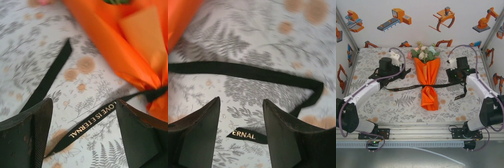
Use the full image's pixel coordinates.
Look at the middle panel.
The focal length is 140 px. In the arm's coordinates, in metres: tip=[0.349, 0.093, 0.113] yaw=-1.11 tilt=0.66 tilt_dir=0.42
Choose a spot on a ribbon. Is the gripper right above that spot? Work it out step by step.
Ribbon: pixel (245, 70)
Spot straight below the gripper: (240, 82)
Offset right in the picture: about 0.010 m
Offset up in the picture: about 0.022 m
Picture right, in the arm's axes = (cos(yaw), sin(yaw)) = (cos(-1.11), sin(-1.11)) = (0.445, -0.896)
Picture up, in the arm's axes = (-sin(yaw), cos(yaw)) = (0.896, 0.445)
Move = offset right * picture right + offset up * picture up = 0.010 * (0.445, -0.896) + 0.022 * (0.896, 0.445) = (0.024, 0.001) m
New position = tip + move = (0.349, 0.093) + (0.024, 0.001) = (0.373, 0.094) m
Length of the move = sqrt(0.024^2 + 0.001^2) = 0.024 m
Lined up (within 0.02 m)? 0.024 >= 0.02, so no
